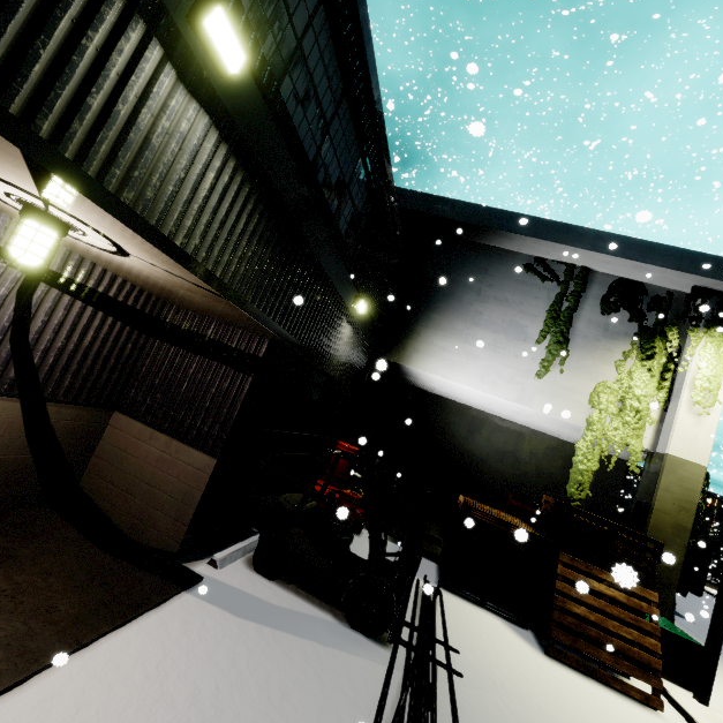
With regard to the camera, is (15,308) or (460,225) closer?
(15,308)

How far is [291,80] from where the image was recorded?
14.3ft

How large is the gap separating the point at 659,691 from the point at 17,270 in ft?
38.6

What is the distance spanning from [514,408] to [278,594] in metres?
9.61

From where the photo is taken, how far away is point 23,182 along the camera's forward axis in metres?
2.35

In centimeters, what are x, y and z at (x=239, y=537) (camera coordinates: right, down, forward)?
(-227, 327, 681)

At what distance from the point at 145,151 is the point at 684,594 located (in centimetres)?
2577

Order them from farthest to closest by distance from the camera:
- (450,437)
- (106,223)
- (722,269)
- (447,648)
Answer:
(450,437) > (722,269) > (447,648) > (106,223)

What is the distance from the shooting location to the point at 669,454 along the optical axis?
32.8 feet

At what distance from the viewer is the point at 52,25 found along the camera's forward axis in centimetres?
214

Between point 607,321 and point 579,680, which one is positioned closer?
point 579,680

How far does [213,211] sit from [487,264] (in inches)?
427

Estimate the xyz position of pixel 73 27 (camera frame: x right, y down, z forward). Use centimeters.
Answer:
(-174, -201, 223)

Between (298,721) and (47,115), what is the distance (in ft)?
17.1

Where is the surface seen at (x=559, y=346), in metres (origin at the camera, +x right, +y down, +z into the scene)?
(6.19, -0.47, 11.55)

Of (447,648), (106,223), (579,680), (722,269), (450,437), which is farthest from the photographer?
(450,437)

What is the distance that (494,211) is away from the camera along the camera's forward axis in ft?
39.5

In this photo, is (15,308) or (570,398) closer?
(15,308)

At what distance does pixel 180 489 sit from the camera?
17.5 feet

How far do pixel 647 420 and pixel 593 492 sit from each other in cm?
436

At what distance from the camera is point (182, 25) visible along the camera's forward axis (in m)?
2.84

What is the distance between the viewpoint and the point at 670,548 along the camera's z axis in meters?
9.53

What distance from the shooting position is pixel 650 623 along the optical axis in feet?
23.8
